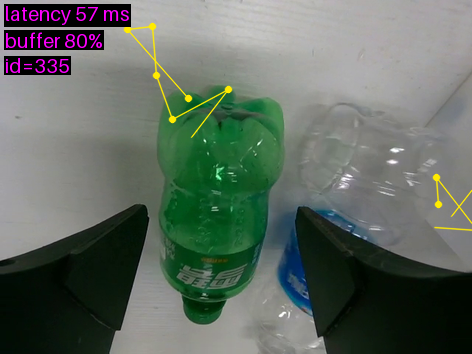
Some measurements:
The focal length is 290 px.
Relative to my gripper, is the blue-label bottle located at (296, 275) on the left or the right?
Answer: Right.
